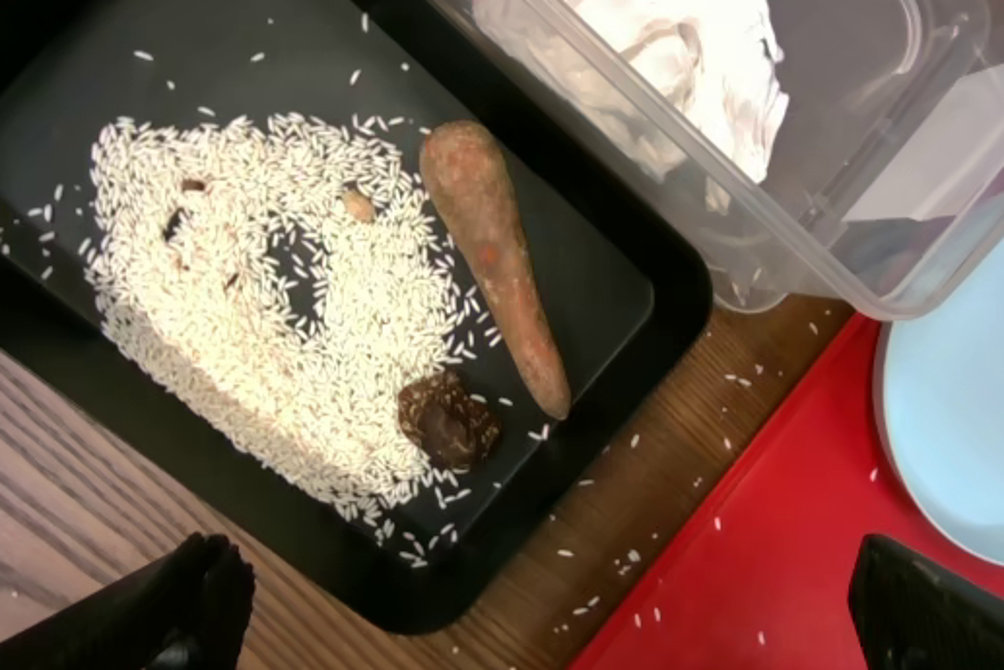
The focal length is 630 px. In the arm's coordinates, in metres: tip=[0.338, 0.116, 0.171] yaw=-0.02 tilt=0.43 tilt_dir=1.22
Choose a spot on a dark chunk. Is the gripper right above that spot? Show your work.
Dark chunk: pixel (447, 422)
Spot straight below the gripper: (487, 405)
Gap right in the picture ≈ -0.017 m
Gap up in the picture ≈ -0.003 m
Picture right, in the arm's axes = (cos(yaw), sin(yaw)) = (cos(-0.02), sin(-0.02)) = (1.000, -0.020)
Picture up, in the arm's axes = (-sin(yaw), cos(yaw)) = (0.020, 1.000)
Move = gap right * picture right + gap up * picture up = -0.017 * (1.000, -0.020) + (-0.003) * (0.020, 1.000) = (-0.017, -0.003) m
New position = tip + move = (0.338, 0.116) + (-0.017, -0.003) = (0.321, 0.113) m
Length of the move = sqrt((-0.017)^2 + (-0.003)^2) = 0.017 m
Lined up (within 0.02 m)? 0.017 < 0.02, so yes
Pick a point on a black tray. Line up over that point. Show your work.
Black tray: pixel (620, 272)
Spot straight below the gripper: (487, 405)
Gap right in the picture ≈ 0.058 m
Gap up in the picture ≈ 0.057 m
Picture right, in the arm's axes = (cos(yaw), sin(yaw)) = (cos(-0.02), sin(-0.02)) = (1.000, -0.020)
Picture up, in the arm's axes = (-sin(yaw), cos(yaw)) = (0.020, 1.000)
Move = gap right * picture right + gap up * picture up = 0.058 * (1.000, -0.020) + 0.057 * (0.020, 1.000) = (0.059, 0.056) m
New position = tip + move = (0.338, 0.116) + (0.059, 0.056) = (0.397, 0.172) m
Length of the move = sqrt(0.059^2 + 0.056^2) = 0.081 m
Lined up before moving (within 0.02 m)? 0.081 >= 0.02, so no
